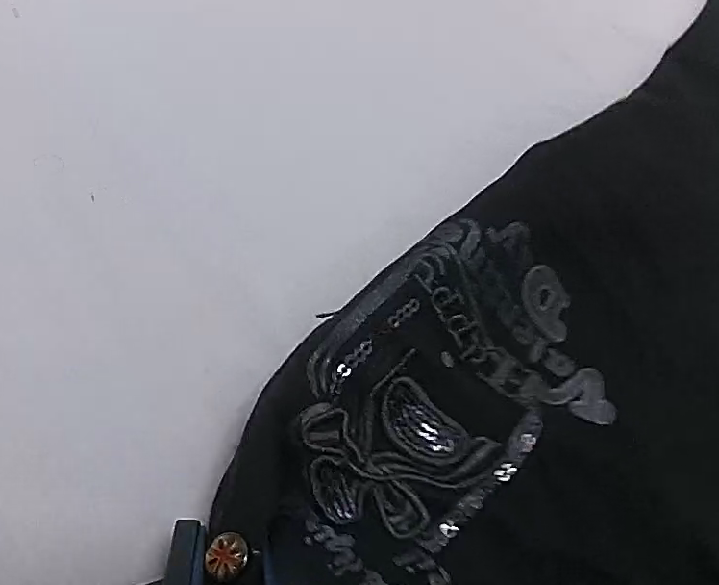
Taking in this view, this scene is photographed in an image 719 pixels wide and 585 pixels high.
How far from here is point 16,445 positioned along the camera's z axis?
0.148 meters

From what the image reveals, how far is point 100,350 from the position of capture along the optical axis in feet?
0.558

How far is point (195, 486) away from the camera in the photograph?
0.512 feet

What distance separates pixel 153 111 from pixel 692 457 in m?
0.250

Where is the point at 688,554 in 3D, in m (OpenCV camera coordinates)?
(0.124, 0.086, 0.176)

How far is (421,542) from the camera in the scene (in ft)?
0.520

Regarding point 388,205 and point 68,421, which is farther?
point 388,205

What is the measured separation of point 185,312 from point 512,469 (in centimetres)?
11.4

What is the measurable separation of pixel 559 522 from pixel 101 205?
0.622 ft

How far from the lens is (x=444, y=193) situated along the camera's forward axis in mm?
242

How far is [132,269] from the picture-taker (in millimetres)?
188

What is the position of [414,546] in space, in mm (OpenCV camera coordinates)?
(18, 71, 157)

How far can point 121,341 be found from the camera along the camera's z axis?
174 mm

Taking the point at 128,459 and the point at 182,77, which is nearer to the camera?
the point at 128,459

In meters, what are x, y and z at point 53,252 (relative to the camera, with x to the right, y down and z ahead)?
(-0.103, -0.016, 0.184)

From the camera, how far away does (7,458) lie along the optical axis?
0.145 m

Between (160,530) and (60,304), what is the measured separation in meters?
0.081

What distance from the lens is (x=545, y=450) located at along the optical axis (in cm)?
18.0

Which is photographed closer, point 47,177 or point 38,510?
point 38,510

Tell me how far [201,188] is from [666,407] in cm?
19.0

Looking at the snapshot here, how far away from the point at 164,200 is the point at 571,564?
0.186m
